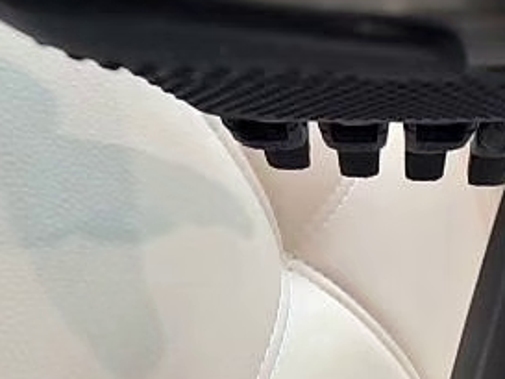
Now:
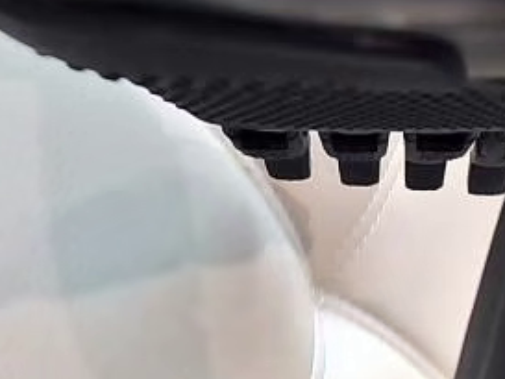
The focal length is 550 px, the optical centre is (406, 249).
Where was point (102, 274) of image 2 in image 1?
[163, 179]
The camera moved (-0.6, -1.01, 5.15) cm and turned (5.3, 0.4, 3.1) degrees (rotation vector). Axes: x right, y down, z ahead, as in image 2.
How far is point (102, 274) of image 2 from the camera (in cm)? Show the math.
In image 1: (163, 179)
Lens distortion: small
Without the rotation = (163, 179) rotated by (-5.3, -0.4, -3.1) degrees = (158, 243)
Parallax in x = 158 - 102 = 56 px
Pixels from centre = 158 - 406 = -248 px
Depth = (focal length * move right - pixels from centre * move ahead) / parallax = (550 * (-0.6) - (-248) * 5.15) / 56 = (-330 - (-1277.2)) / 56 = 947.2 / 56 = 16.9 cm
